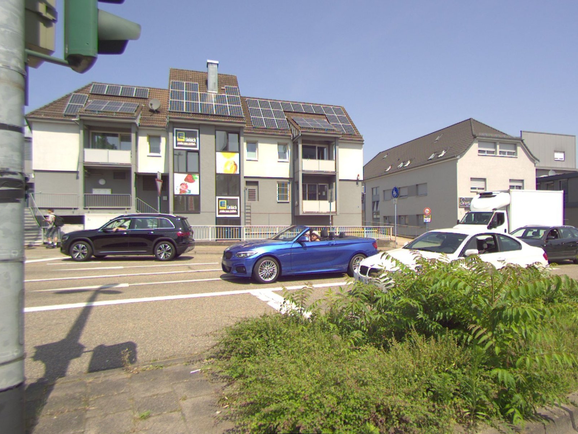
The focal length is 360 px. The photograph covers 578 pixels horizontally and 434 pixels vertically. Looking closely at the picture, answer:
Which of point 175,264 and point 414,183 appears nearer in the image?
point 175,264

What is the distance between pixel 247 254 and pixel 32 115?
2302 cm

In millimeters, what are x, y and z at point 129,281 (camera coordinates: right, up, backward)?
(-3503, -1358, -7901)

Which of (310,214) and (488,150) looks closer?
(310,214)

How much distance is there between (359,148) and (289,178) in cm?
678

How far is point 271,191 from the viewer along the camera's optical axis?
28349 millimetres

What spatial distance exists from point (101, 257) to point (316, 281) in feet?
28.4

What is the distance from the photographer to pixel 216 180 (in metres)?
27.2

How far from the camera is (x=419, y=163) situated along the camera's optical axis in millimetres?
37894

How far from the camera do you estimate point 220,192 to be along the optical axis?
24.9m

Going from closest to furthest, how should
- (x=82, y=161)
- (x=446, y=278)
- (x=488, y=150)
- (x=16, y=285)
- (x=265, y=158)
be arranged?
1. (x=446, y=278)
2. (x=16, y=285)
3. (x=82, y=161)
4. (x=265, y=158)
5. (x=488, y=150)

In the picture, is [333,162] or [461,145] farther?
[461,145]

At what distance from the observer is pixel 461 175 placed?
110 feet

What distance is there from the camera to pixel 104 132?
2545 centimetres

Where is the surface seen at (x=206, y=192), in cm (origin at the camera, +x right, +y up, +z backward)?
(-562, 163, -2457)

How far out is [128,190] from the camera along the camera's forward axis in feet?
83.6

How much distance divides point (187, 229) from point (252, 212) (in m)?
14.9

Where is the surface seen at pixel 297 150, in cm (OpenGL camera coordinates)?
(62, 491, -2751)

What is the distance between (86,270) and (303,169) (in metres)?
19.6

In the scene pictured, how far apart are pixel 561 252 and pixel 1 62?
53.6 feet

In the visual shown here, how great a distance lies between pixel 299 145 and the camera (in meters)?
27.6

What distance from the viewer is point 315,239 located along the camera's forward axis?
9.02 metres

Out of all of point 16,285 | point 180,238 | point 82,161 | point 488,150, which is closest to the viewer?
point 16,285
